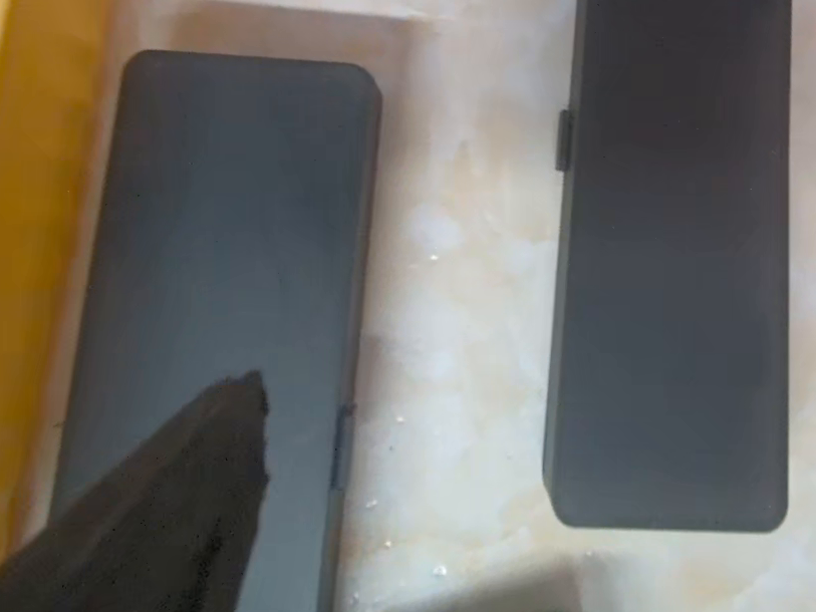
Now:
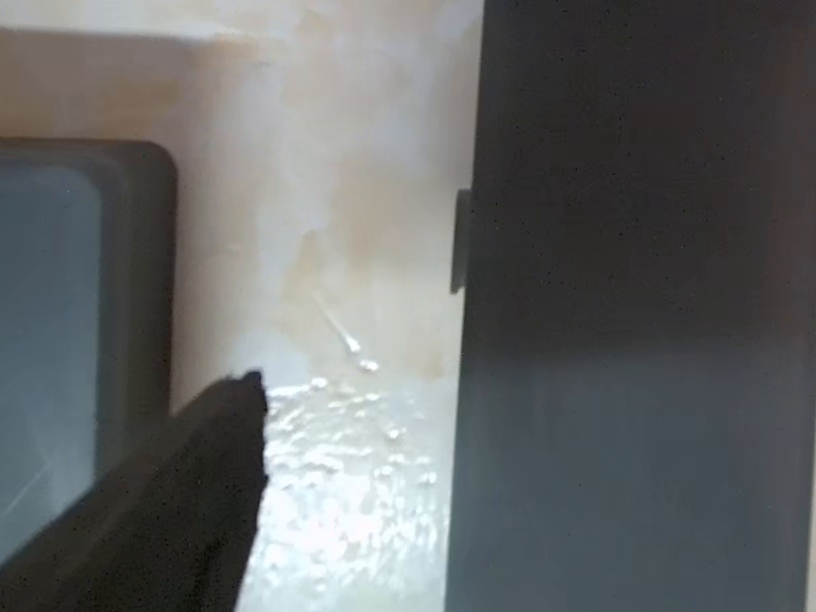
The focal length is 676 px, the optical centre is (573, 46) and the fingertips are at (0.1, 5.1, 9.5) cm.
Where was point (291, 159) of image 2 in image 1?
[453, 94]
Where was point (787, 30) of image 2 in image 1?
[759, 10]
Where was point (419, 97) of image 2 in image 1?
[534, 58]
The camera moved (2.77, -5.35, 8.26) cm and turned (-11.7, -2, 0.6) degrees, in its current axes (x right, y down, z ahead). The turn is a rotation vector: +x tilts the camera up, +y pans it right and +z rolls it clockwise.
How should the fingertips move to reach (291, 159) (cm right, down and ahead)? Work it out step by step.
Match in image 1: (453, 94)
Lens distortion: small
With the camera's turn undone = (453, 94) rotated by (11.7, 2, -0.6) degrees = (476, -43)
Disparity in y = -43 − 159 = -202 px
Pixels from centre = -43 − 46 = -89 px
Depth = (focal length × move down − pixels from centre × move ahead) ÷ disparity = (676 × (-5.35) − (-89) × 8.26) ÷ (-202) = (-3616.6 − (-735.14)) ÷ (-202) = -2881.46 ÷ (-202) = 14.3 cm
Right of the camera ≈ -6.0 cm
Down from the camera ≈ 2.2 cm
Offset = (right, down, depth) − fingertips = (-6.0, 2.2, 14.3) − (0.1, 5.1, 9.5) = (-6.1, -2.9, 4.8) cm
Between the fingers? no
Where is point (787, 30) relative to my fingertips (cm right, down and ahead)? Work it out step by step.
Match in image 1: (759, 10)
Lens distortion: small
With the camera's turn undone = (759, 10) rotated by (11.7, 2, -0.6) degrees = (790, -135)
Disparity in y = -135 − 30 = -165 px
Pixels from centre = -135 − 46 = -181 px
Depth = (focal length × move down − pixels from centre × move ahead) ÷ disparity = (676 × (-5.35) − (-181) × 8.26) ÷ (-165) = (-3616.6 − (-1495.06)) ÷ (-165) = -2121.54 ÷ (-165) = 12.9 cm
Right of the camera = (x − centre x) × depth ÷ focal length = (787 − 573) × 12.9 ÷ 676 = 4.1 cm
Down from the camera = (y − centre y) × depth ÷ focal length = (30 − 46) × 12.9 ÷ 676 = -0.3 cm
Offset = (right, down, depth) − fingertips = (4.1, -0.3, 12.9) − (0.1, 5.1, 9.5) = (4.0, -5.4, 3.4) cm
Between the fingers? no
